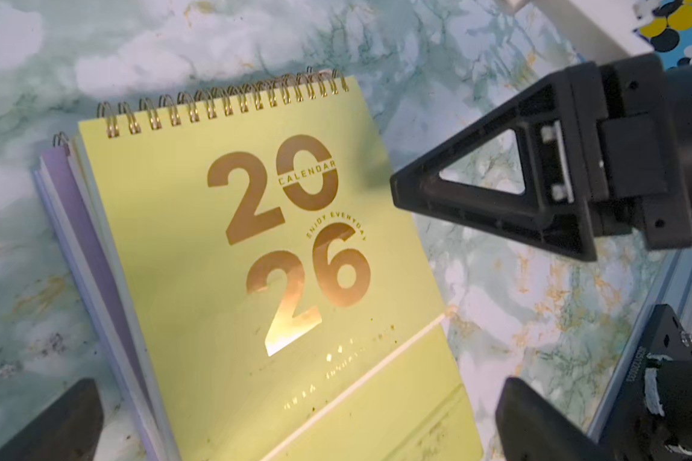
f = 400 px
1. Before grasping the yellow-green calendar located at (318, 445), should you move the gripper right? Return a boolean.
True
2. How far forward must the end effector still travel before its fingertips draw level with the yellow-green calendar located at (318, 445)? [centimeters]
Roughly 4.0 centimeters ahead of the tips.
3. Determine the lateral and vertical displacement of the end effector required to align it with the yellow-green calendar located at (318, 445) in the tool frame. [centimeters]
You'd move 1.1 centimeters right and 8.4 centimeters down.
